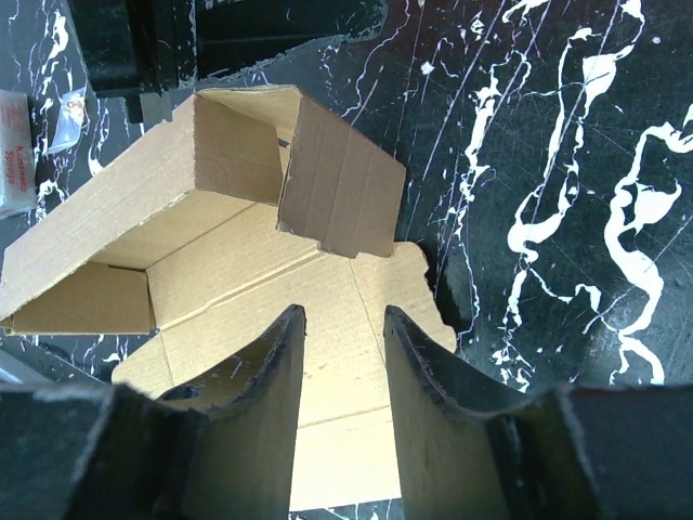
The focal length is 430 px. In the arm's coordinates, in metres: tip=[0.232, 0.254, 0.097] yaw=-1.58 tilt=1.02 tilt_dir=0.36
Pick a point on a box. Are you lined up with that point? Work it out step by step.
Box: pixel (17, 186)
Going straight down, the gripper lands at: (427, 308)
Offset right in the picture ≈ -0.380 m
Offset up in the picture ≈ 0.105 m
Picture right, in the arm's axes = (cos(yaw), sin(yaw)) = (cos(-1.58), sin(-1.58)) = (-0.009, -1.000)
Picture up, in the arm's axes = (-sin(yaw), cos(yaw)) = (1.000, -0.009)
Move = offset right · picture right + offset up · picture up = -0.380 · (-0.009, -1.000) + 0.105 · (1.000, -0.009) = (0.108, 0.379) m
Goal = tip + move = (0.232, 0.254) + (0.108, 0.379) = (0.340, 0.633) m
Distance to move = √(0.108² + 0.379²) = 0.394 m
Lined up (within 0.02 m)? 0.394 ≥ 0.02, so no
